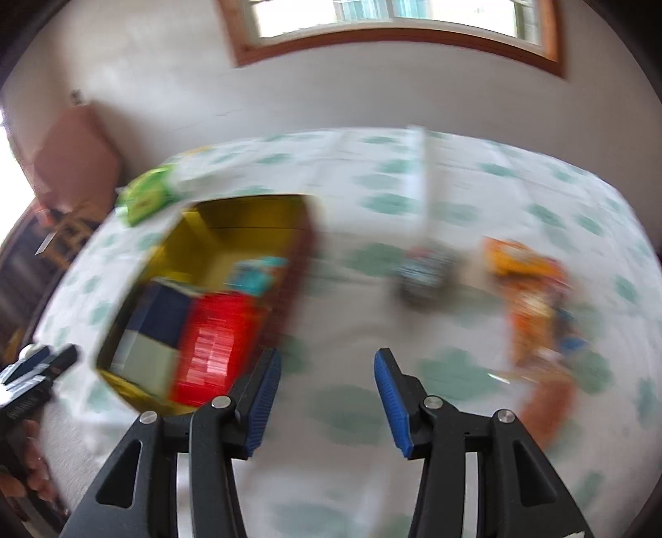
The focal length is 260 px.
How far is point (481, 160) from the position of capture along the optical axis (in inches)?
13.31

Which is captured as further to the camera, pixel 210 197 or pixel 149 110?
pixel 149 110

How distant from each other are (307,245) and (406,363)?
12.7 centimetres

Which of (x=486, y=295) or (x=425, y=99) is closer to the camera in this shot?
(x=486, y=295)

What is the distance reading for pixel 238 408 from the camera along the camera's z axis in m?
0.072

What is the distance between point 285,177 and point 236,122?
44.37 inches

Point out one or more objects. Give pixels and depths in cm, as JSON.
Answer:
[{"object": "tin", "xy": [252, 220], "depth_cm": 28.9}, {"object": "red packet", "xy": [214, 344], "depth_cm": 18.8}, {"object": "dark grey pouch", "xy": [426, 275], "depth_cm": 19.1}]

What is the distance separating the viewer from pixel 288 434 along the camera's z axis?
0.527 ft

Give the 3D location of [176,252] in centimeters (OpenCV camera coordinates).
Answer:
(-18.4, -4.2, 27.1)

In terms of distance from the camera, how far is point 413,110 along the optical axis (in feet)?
2.847

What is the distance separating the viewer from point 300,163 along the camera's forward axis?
0.396 m

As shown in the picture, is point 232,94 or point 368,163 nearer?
point 368,163

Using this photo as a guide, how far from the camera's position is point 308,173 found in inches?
14.49

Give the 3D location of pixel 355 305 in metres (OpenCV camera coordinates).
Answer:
(0.025, 0.016, 0.217)

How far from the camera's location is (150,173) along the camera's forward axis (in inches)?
15.05

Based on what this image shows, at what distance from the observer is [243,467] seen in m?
0.146

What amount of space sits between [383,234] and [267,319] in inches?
6.31

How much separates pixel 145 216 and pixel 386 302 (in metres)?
0.472
